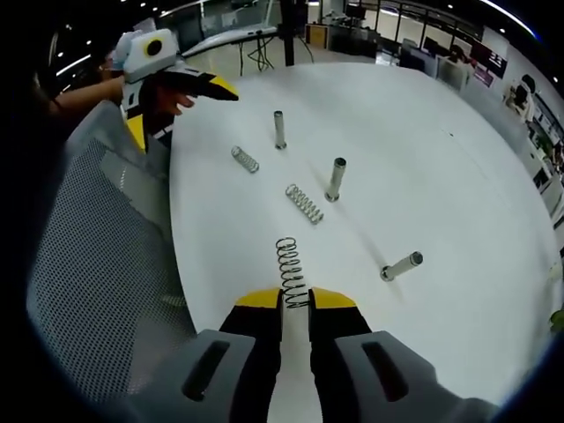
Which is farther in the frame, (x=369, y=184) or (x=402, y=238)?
(x=369, y=184)

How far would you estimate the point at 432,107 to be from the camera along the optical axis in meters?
0.38

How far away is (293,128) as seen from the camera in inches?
11.54

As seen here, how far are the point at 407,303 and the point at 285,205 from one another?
175mm

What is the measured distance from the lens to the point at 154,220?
0.24 metres

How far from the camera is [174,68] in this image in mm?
168

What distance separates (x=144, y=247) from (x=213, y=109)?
0.32 metres

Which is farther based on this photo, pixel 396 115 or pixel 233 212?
pixel 396 115

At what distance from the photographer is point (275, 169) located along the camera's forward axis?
9.59 inches

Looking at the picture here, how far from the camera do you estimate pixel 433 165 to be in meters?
0.24

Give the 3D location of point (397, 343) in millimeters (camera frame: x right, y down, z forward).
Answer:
(39, 48, 45)

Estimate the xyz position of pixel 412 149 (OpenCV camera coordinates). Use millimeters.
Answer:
(219, -104, 265)

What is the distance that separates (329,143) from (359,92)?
252 mm

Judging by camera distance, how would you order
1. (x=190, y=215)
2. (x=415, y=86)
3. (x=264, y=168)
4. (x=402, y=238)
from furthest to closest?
(x=415, y=86) > (x=264, y=168) > (x=190, y=215) > (x=402, y=238)

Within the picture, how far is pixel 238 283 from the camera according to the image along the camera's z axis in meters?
0.17

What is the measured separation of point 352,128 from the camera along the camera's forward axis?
0.29 meters

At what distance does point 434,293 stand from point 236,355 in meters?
0.21

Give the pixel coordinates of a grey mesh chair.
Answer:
[98, 248]
